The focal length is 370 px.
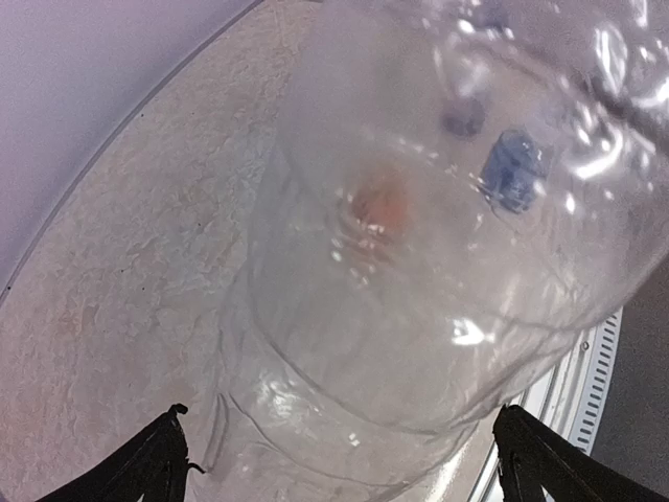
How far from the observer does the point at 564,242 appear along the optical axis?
42.6cm

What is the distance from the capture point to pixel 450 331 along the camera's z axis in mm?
387

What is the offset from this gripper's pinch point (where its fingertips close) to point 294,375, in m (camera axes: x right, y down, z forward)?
(-0.045, 0.081, 0.282)

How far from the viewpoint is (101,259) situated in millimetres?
449

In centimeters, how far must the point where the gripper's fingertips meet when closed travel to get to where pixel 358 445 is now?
29.0

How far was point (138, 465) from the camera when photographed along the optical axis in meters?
0.07

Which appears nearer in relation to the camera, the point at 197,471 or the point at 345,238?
the point at 197,471

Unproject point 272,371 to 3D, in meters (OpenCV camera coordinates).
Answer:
(-0.068, 0.129, 0.380)

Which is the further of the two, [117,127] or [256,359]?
[117,127]

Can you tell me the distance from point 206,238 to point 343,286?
0.19 m

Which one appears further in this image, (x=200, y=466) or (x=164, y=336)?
(x=164, y=336)

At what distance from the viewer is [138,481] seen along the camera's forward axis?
0.07 metres

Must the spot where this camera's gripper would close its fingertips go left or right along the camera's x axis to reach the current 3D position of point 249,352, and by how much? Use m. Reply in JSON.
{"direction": "left", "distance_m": 0.096}

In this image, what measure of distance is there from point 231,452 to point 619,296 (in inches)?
20.38

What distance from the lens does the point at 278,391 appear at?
0.37 meters

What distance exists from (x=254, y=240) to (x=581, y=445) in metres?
0.47

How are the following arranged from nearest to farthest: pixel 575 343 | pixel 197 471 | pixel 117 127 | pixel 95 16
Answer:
pixel 197 471 < pixel 575 343 < pixel 95 16 < pixel 117 127

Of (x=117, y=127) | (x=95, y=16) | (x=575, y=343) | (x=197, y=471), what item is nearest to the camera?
(x=197, y=471)

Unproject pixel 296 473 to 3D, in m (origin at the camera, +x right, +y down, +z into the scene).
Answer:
(-0.041, 0.228, 0.333)

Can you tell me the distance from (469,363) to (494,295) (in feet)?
0.28

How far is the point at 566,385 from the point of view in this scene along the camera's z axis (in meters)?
0.35

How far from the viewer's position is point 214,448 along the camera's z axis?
1.137 ft

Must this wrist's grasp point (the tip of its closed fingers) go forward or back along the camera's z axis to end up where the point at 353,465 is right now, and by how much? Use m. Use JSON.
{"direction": "forward", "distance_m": 0.240}

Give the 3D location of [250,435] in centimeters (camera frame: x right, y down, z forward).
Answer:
(-9.1, 19.5, 35.2)

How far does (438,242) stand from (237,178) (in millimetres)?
281

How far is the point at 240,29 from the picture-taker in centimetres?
67.5

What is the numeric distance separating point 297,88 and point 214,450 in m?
0.54
